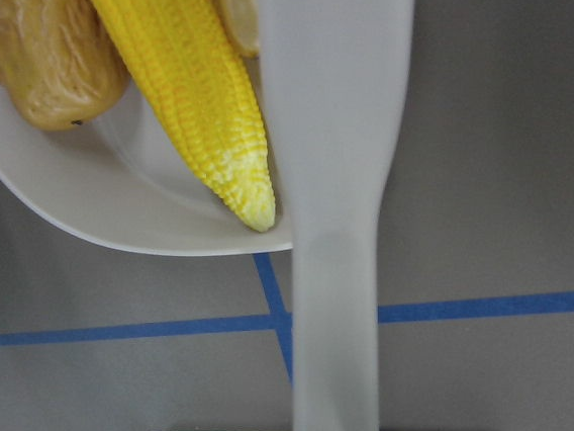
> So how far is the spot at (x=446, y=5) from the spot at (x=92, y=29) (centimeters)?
15.1 cm
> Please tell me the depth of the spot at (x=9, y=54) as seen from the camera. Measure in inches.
8.3 in
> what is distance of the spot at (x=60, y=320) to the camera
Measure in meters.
0.344 m
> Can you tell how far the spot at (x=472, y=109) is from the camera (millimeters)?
199 mm
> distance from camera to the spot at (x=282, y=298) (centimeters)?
26.7 cm
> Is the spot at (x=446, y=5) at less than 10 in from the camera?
yes
